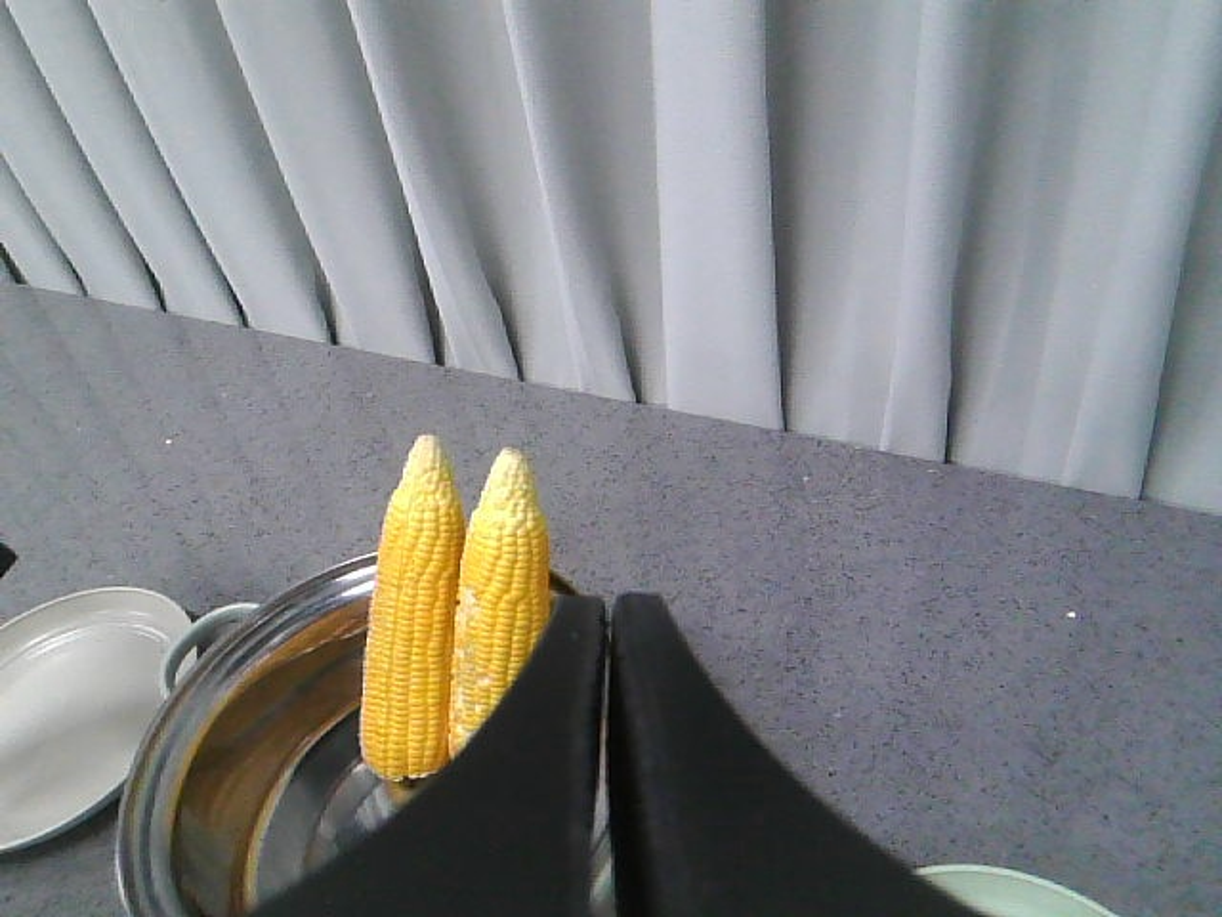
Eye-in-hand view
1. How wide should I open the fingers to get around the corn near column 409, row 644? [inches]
Close to 1.6 inches.
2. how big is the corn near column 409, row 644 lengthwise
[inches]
Somewhere around 7.0 inches.
